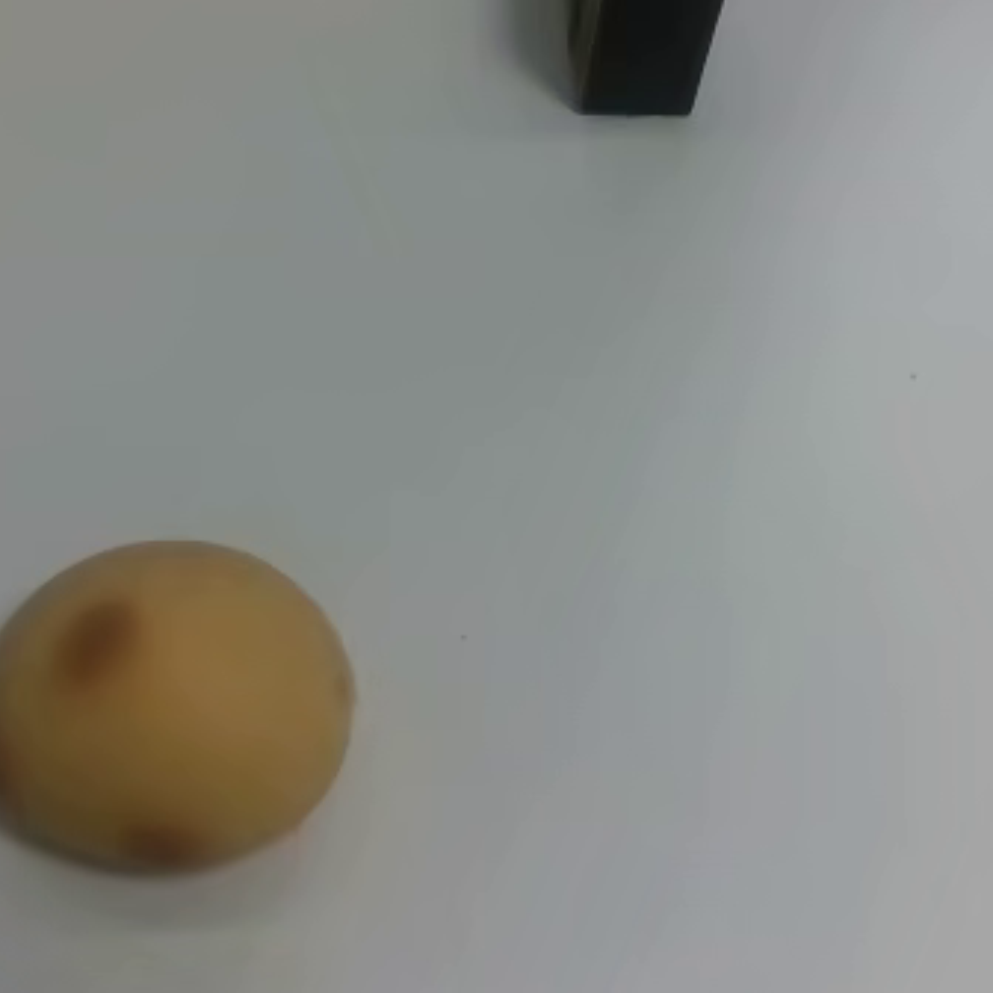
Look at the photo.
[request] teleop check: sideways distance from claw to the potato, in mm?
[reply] Left: 59 millimeters
